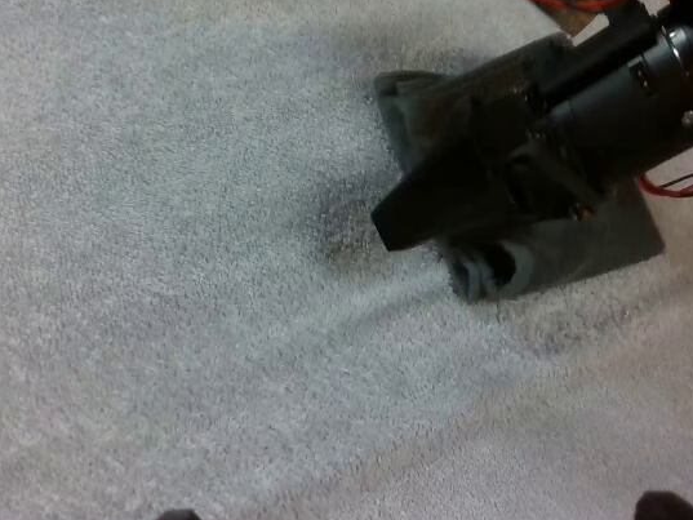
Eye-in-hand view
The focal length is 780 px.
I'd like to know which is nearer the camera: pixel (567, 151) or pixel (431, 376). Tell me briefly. Pixel (567, 151) is the nearer one.
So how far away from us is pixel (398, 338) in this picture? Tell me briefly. It's roughly 36.2 centimetres from the lens.
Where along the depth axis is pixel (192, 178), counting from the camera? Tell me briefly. Roughly 35.6 centimetres from the viewpoint.
